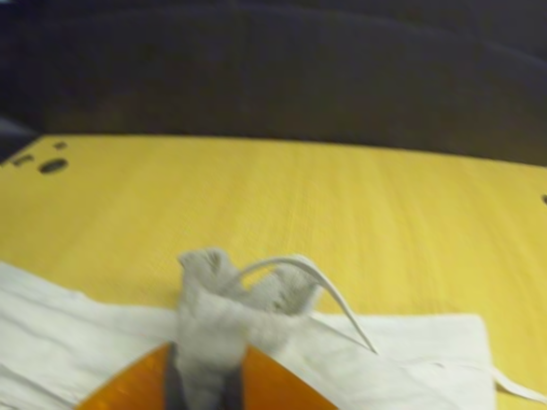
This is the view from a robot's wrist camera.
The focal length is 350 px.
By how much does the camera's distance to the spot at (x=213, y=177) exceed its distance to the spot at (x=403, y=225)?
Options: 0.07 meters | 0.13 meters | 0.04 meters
0.07 meters
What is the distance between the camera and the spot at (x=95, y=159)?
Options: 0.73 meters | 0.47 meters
0.47 meters
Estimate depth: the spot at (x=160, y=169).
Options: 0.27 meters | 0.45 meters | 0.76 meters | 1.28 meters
0.45 meters
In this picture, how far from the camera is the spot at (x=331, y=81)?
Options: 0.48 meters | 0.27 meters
0.48 meters
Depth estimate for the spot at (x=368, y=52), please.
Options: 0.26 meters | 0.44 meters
0.44 meters
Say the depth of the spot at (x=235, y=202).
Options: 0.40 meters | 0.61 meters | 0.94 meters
0.40 meters
